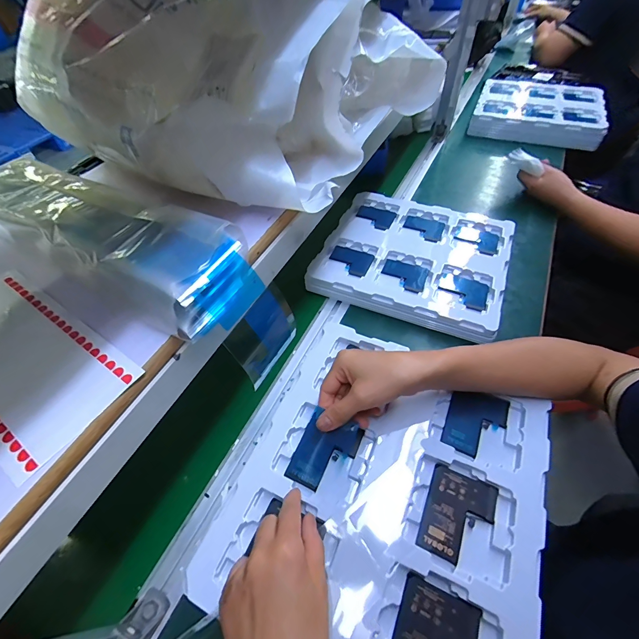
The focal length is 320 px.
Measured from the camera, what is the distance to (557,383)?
1.090 ft

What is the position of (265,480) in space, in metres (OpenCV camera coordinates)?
(-0.055, 0.166, 0.332)

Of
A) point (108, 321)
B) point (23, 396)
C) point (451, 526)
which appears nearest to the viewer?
point (23, 396)

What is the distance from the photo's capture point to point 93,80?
310mm

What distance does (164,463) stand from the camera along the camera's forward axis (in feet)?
1.67

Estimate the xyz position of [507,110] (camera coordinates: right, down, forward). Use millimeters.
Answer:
(499, -555, 856)

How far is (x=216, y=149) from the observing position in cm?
29.5

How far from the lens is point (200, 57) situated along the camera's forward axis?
0.28 meters

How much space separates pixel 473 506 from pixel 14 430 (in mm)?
383

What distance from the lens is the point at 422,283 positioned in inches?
21.43

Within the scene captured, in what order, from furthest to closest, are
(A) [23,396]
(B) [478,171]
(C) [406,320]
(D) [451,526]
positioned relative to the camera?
1. (B) [478,171]
2. (C) [406,320]
3. (D) [451,526]
4. (A) [23,396]

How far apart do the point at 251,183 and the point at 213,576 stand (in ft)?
1.20

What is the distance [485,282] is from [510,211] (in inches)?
9.58

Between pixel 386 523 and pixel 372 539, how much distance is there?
2.0 centimetres

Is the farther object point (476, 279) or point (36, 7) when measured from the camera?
point (476, 279)

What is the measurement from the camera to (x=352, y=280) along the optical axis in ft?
1.81

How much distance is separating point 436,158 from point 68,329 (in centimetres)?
89.0

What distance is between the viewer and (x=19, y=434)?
0.22 meters

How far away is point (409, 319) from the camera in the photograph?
0.53 metres

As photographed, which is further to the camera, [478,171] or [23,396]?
[478,171]

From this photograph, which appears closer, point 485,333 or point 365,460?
point 365,460

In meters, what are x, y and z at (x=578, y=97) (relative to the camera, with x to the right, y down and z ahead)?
(0.686, -0.588, 0.855)

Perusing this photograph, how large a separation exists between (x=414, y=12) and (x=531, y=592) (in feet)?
3.40
